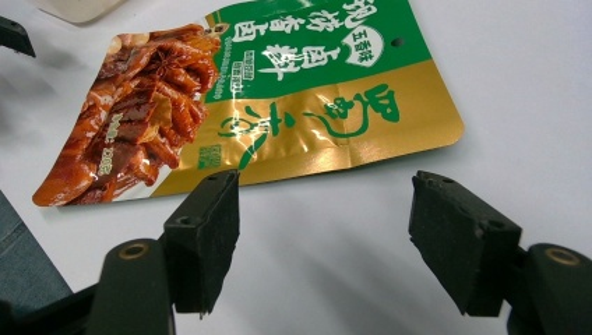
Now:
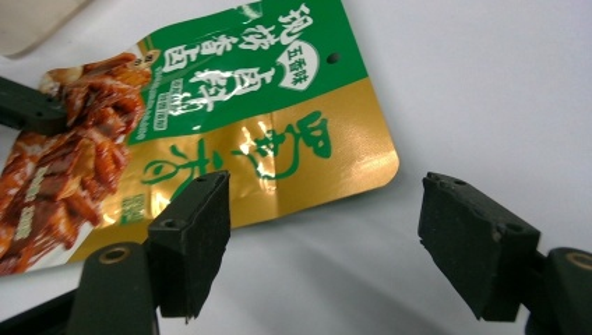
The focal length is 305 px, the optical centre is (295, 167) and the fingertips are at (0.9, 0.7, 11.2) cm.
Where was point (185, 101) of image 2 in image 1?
[257, 70]
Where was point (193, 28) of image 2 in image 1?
[260, 7]
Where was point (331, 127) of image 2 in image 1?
[398, 98]
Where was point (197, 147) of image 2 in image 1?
[270, 108]
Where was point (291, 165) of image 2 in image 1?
[361, 126]
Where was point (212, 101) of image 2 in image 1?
[282, 71]
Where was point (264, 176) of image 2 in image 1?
[336, 134]
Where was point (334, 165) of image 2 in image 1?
[402, 127]
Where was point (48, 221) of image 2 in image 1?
[128, 161]
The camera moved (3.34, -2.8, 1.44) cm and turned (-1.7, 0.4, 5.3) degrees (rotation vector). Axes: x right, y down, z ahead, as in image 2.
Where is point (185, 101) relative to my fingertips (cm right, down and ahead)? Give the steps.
Same point in image 1: (257, 70)
Lens distortion: small
Without the rotation = (257, 70) rotated by (1.7, -0.4, -5.3) degrees = (245, 64)
Parallax in x = 245 - 185 = 60 px
Pixels from centre = 245 - 295 = -50 px
Depth = (focal length × move right - pixels from centre × move ahead) / parallax = (305 × 3.34 - (-50) × 1.44) / 60 = (1018.7 - (-72)) / 60 = 1090.7 / 60 = 18.2 cm
Right of the camera = (x - centre x) × depth / focal length = (185 - 295) × 18.2 / 305 = -6.6 cm
Down from the camera = (y - centre y) × depth / focal length = (101 - 167) × 18.2 / 305 = -3.9 cm
From the fingertips = (right, down, depth) - fingertips = (-6.6, -3.9, 18.2) - (0.9, 0.7, 11.2) = (-7.5, -4.6, 7.0) cm
Is that point where the fingertips would close? no
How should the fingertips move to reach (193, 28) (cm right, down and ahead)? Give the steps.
Same point in image 1: (260, 7)
Lens distortion: small
Without the rotation = (260, 7) rotated by (1.7, -0.4, -5.3) degrees = (242, -1)
Parallax in x = 242 - 193 = 49 px
Pixels from centre = 242 - 295 = -53 px
Depth = (focal length × move right - pixels from centre × move ahead) / parallax = (305 × 3.34 - (-53) × 1.44) / 49 = (1018.7 - (-76.32)) / 49 = 1095.02 / 49 = 22.3 cm
Right of the camera = (x - centre x) × depth / focal length = (193 - 295) × 22.3 / 305 = -7.5 cm
Down from the camera = (y - centre y) × depth / focal length = (28 - 167) × 22.3 / 305 = -10.2 cm
From the fingertips = (right, down, depth) - fingertips = (-7.5, -10.2, 22.3) - (0.9, 0.7, 11.2) = (-8.4, -10.9, 11.1) cm
Is that point where the fingertips would close? no
